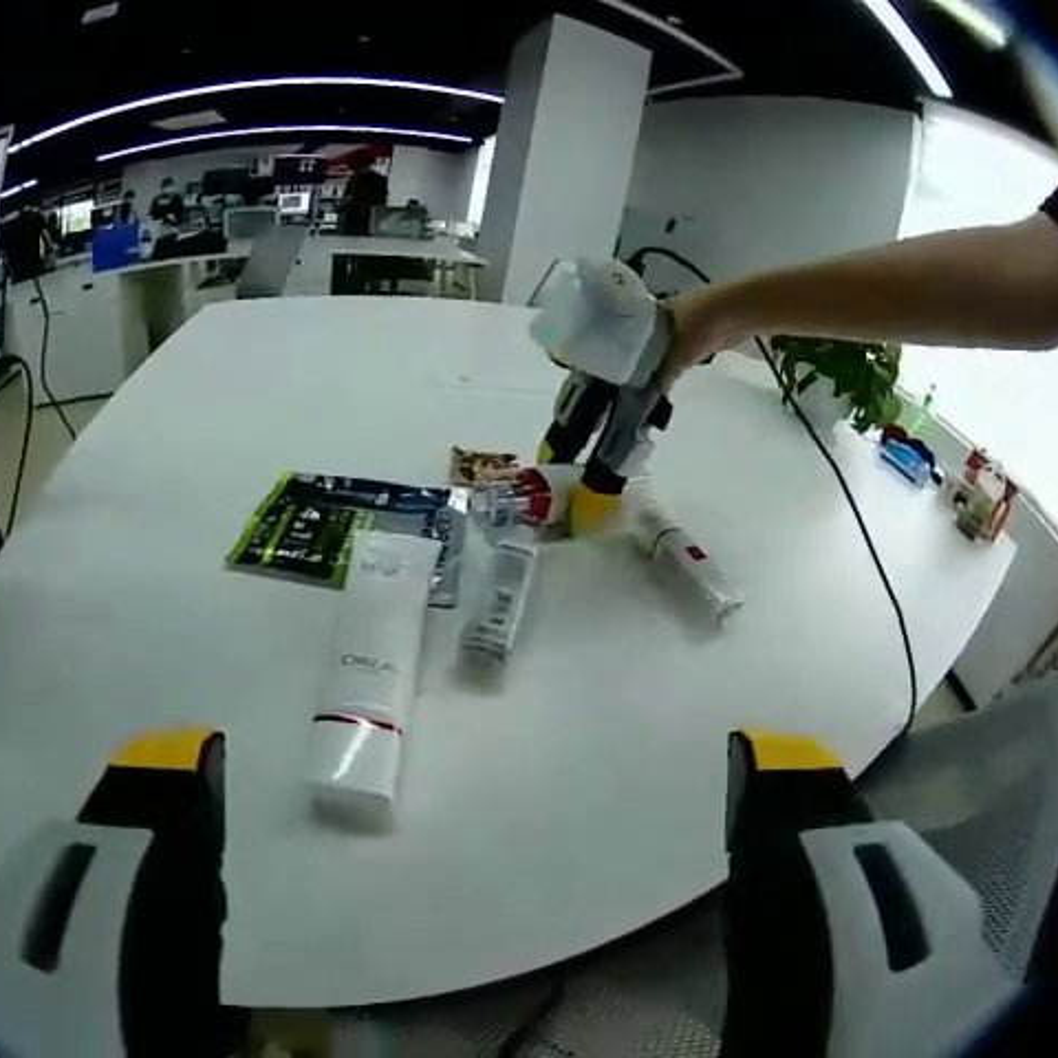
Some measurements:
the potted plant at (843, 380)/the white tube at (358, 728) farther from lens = the potted plant
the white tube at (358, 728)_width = 4.2 centimetres
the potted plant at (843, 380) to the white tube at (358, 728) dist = 105.0 centimetres
